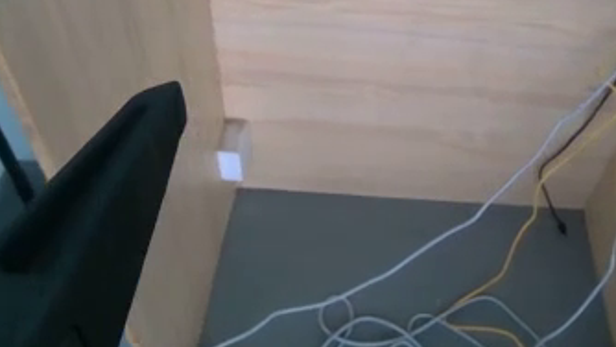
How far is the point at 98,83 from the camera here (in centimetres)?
61.3

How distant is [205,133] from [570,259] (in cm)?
73.4

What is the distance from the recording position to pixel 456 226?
125.3 cm

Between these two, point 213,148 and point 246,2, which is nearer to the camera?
point 246,2

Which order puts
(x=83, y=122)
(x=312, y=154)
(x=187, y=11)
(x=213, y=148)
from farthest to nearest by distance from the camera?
(x=312, y=154), (x=213, y=148), (x=187, y=11), (x=83, y=122)

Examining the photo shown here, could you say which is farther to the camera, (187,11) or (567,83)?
(567,83)

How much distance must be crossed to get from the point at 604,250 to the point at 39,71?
3.367 feet

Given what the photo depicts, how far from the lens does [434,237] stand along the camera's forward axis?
1242 mm

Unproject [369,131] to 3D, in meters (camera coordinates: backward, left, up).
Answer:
(-1.161, -0.113, 0.072)

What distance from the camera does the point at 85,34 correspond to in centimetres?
57.7

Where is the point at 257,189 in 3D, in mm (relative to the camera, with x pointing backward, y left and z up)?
(-1316, 102, -35)

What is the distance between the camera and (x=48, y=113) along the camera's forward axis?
20.88 inches

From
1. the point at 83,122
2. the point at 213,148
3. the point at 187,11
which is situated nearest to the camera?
the point at 83,122

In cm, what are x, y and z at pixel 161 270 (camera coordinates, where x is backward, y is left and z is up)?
(-87.5, 19.2, -12.9)

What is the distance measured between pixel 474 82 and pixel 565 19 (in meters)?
0.181

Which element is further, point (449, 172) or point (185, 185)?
point (449, 172)

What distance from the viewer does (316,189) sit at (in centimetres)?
130.2

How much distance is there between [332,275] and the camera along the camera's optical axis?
1203 millimetres

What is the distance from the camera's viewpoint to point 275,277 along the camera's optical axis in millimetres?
1202

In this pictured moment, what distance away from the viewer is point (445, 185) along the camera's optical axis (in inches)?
49.48

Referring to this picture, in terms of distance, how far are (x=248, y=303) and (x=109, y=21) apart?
2.214 feet

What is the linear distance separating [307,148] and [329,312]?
303mm

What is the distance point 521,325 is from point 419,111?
16.86 inches
